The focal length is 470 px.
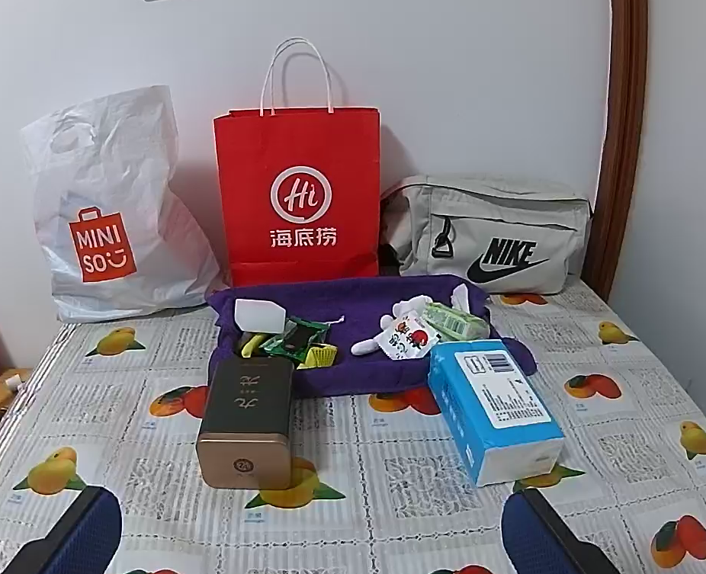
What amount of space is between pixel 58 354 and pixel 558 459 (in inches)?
25.47

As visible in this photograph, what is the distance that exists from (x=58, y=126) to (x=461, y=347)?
0.561 metres

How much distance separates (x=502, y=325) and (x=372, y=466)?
33.6cm

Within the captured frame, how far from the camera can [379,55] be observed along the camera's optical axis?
70.3 centimetres

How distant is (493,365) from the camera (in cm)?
47.2

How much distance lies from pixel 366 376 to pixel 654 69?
0.786m

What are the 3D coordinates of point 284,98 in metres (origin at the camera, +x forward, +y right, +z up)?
(0.709, -0.103, 0.307)

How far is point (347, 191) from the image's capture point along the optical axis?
66.4cm

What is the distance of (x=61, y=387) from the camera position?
492mm

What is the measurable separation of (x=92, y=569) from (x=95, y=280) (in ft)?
1.921

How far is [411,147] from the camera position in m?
0.778

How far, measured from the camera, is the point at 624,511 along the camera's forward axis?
1.188 ft

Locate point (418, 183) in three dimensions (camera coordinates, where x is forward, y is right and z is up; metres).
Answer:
(0.697, 0.099, 0.158)

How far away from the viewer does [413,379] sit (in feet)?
1.695

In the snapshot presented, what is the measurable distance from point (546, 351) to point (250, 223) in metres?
0.456

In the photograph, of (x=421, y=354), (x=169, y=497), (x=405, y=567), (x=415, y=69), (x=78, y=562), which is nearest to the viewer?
(x=78, y=562)

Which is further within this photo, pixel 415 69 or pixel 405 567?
pixel 415 69

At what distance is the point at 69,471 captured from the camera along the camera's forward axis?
378mm

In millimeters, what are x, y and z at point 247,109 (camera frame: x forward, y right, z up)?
(693, -159, 286)

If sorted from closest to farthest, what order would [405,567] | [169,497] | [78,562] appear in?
1. [78,562]
2. [405,567]
3. [169,497]

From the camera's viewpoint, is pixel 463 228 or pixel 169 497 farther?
pixel 463 228

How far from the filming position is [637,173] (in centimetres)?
78.7
